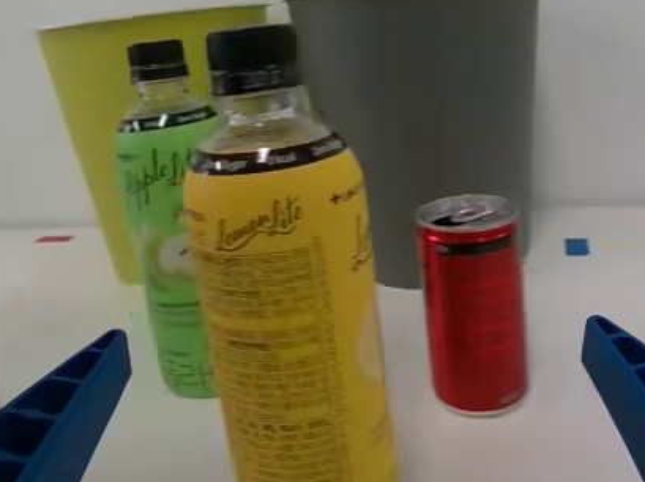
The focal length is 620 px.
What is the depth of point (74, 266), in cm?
61.1
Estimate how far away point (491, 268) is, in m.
0.30
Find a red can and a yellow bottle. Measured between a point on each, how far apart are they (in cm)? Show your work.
Red can: pixel (473, 301), depth: about 30.2 cm
Yellow bottle: pixel (294, 318), depth: about 19.8 cm
Difference across the image: about 7.9 cm
Depth difference = 30.2 - 19.8 = 10.4 cm
Distance = sqrt(difference across the image^2 + depth difference^2) = sqrt(7.9^2 + 10.4^2) = 13.1 cm
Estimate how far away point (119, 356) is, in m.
0.14
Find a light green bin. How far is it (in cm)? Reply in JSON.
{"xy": [98, 112], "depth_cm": 49.3}
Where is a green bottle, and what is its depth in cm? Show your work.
Location: (167, 215)
Opposite edges: (164, 381), (166, 41)
Span in pixels = sqrt((166 - 164)^2 + (381 - 41)^2) = 340 px
Actual span: about 20.0 cm
Depth = focal length * actual span / span in pixels = 620 * 20.0 / 340 = 36.5 cm
